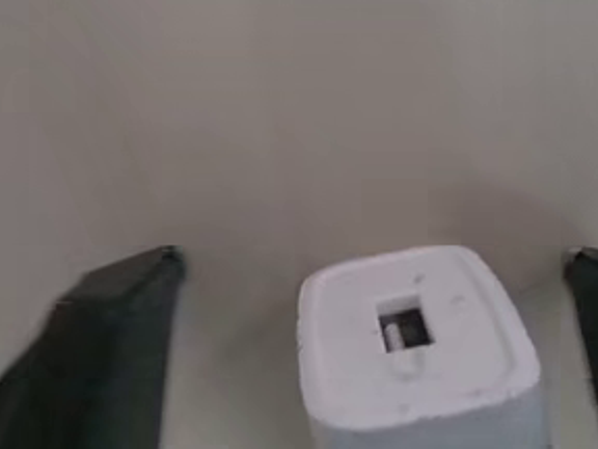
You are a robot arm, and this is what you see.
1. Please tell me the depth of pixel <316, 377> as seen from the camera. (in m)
About 0.088 meters
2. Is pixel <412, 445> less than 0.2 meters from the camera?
Yes
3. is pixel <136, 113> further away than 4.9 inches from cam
No
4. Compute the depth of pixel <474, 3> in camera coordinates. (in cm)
About 9.5 centimeters
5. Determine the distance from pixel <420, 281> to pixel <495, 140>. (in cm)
About 2.0 centimeters
